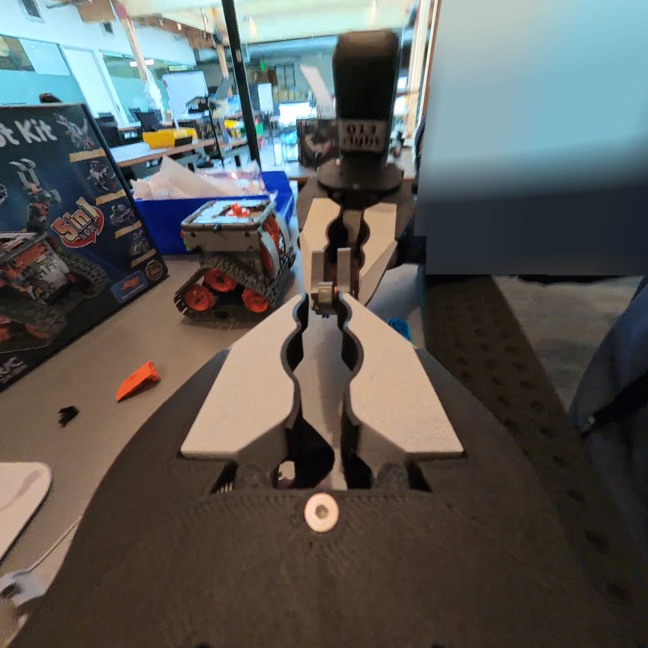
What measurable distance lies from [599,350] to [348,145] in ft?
1.081

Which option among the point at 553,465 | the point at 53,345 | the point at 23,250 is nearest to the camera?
the point at 553,465

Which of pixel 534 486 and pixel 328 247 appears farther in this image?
pixel 328 247

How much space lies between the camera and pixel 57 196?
0.991 ft

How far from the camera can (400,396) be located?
77 millimetres

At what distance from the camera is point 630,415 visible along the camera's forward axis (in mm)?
218

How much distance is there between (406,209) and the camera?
0.211 meters

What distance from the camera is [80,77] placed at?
4.821 meters

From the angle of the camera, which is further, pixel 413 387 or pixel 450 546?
pixel 413 387

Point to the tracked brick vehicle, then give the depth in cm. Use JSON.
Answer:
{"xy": [238, 259], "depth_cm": 33.6}

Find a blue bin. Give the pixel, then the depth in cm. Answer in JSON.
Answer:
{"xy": [168, 217], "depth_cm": 47.1}

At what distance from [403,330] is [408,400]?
24.8cm

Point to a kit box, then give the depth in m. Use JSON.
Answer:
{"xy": [70, 227], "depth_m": 0.316}

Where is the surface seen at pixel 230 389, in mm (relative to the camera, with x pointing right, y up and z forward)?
(-27, -19, 79)

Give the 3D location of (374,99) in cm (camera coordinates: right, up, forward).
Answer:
(3.6, 16.2, 19.7)

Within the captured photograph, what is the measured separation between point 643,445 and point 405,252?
26.4 cm

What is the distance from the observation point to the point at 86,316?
0.344 meters

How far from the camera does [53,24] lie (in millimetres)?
4603

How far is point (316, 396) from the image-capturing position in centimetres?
25.7

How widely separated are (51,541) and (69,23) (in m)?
8.273
